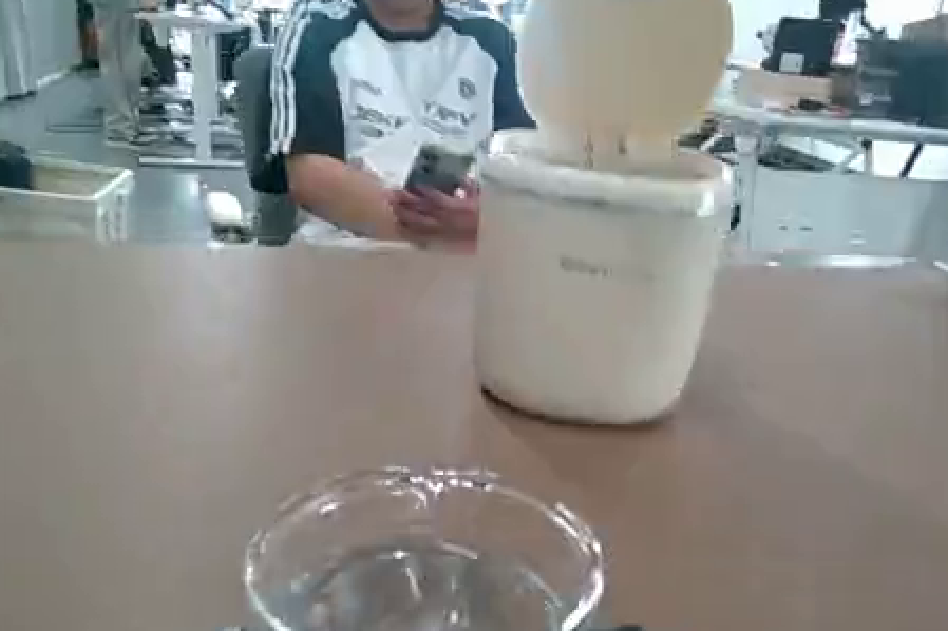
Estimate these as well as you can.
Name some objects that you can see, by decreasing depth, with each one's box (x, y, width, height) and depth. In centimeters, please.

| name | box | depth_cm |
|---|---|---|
| white desk | [137, 8, 118, 161] | 440.9 |
| cardboard box | [735, 68, 99, 40] | 244.9 |
| gray office chair | [234, 44, 64, 201] | 137.7 |

